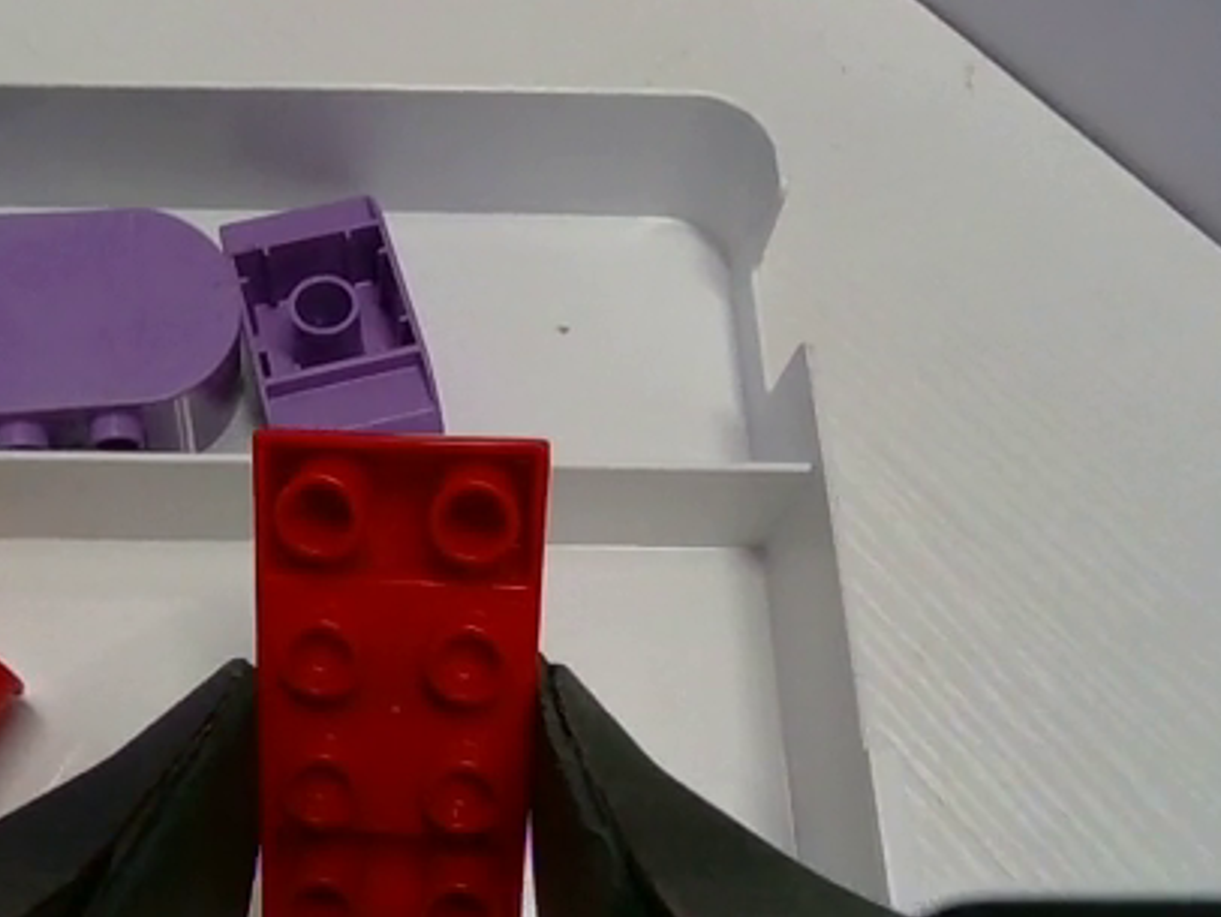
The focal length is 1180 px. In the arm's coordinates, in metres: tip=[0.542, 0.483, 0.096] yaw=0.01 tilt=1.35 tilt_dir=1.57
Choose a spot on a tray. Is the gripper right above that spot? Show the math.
Tray: pixel (581, 230)
Where the gripper would land: (396, 692)
Gap right in the picture: about 0.038 m
Gap up in the picture: about 0.128 m
Picture right, in the arm's axes = (cos(yaw), sin(yaw)) = (cos(0.01), sin(0.01)) = (1.000, 0.010)
Picture up, in the arm's axes = (-sin(yaw), cos(yaw)) = (-0.010, 1.000)
Move = gap right * picture right + gap up * picture up = 0.038 * (1.000, 0.010) + 0.128 * (-0.010, 1.000) = (0.037, 0.128) m
Target = tip + move = (0.542, 0.483) + (0.037, 0.128) = (0.579, 0.611) m
Distance to move = sqrt(0.037^2 + 0.128^2) = 0.133 m
Lined up (within 0.02 m)? 0.133 >= 0.02, so no
